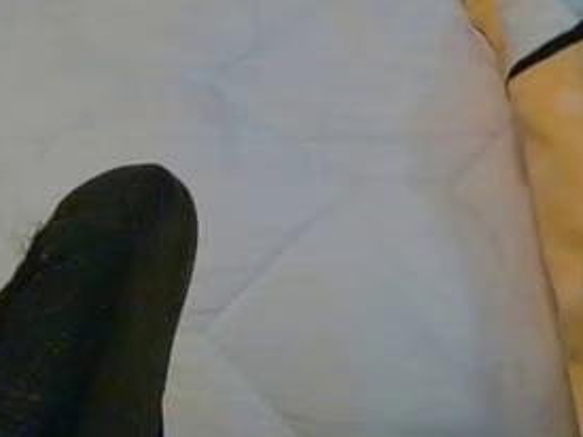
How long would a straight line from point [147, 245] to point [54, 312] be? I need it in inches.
The direct distance between point [147, 245] and point [54, 312] works out to 0.5 inches.

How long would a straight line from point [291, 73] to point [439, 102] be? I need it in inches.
The direct distance between point [291, 73] and point [439, 102] works out to 2.6 inches.

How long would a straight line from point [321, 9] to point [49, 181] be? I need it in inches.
The direct distance between point [321, 9] and point [49, 181] works out to 6.0 inches.

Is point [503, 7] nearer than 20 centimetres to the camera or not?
no

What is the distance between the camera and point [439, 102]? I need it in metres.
The camera is separated from point [439, 102] by 0.355 metres.

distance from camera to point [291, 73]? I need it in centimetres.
In this image, the depth of point [291, 73] is roughly 37.6 centimetres.

